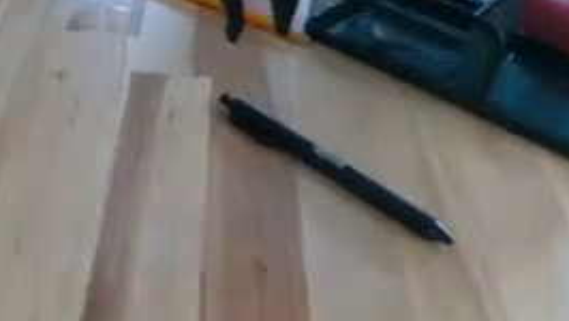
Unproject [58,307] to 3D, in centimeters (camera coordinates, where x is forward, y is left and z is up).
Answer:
(26.0, 8.6, -5.6)

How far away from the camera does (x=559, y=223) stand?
33.8 centimetres

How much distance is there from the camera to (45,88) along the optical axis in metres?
0.372

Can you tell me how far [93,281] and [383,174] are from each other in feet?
0.505

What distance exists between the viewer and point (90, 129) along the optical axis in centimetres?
34.9

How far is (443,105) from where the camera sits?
41.0 centimetres

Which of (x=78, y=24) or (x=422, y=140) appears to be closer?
(x=422, y=140)

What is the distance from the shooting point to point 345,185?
1.103 feet

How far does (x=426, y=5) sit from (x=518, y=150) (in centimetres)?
13.4

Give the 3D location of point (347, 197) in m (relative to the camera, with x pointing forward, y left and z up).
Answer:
(0.333, -0.030, -0.018)

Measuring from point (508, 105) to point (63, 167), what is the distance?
0.249 m

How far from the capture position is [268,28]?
0.453 m

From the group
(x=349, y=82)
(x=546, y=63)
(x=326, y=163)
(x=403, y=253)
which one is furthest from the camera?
(x=546, y=63)

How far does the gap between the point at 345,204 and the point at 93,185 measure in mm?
117

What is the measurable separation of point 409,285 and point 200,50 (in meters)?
0.203

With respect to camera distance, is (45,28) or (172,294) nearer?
(172,294)

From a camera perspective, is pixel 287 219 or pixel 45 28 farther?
pixel 45 28

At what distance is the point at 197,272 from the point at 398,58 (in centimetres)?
20.8

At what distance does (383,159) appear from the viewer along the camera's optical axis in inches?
14.21

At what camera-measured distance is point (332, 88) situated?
409 mm

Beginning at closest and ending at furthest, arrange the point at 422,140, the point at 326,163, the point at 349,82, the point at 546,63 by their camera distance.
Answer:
1. the point at 326,163
2. the point at 422,140
3. the point at 349,82
4. the point at 546,63

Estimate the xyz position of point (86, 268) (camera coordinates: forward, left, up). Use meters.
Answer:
(0.276, 0.080, -0.044)

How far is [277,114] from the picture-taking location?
14.97 inches
